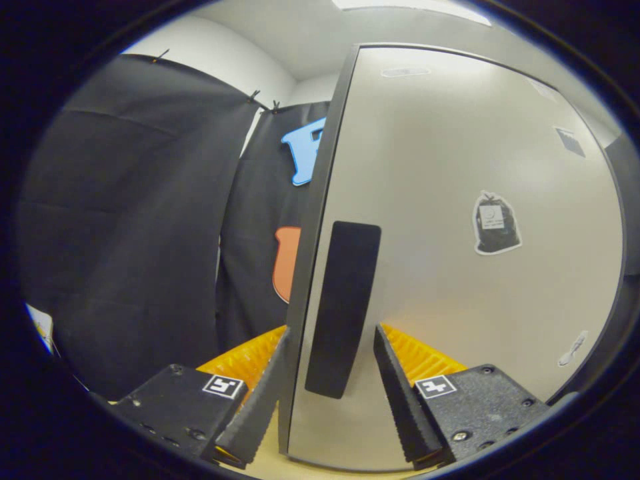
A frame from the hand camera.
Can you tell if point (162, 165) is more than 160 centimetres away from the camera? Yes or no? No
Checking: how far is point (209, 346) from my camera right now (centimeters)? About 77.2 centimetres.
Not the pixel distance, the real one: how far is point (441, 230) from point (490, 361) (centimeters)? That's roughly 13.7 centimetres.
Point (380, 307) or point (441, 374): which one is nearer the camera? The nearer one is point (441, 374).
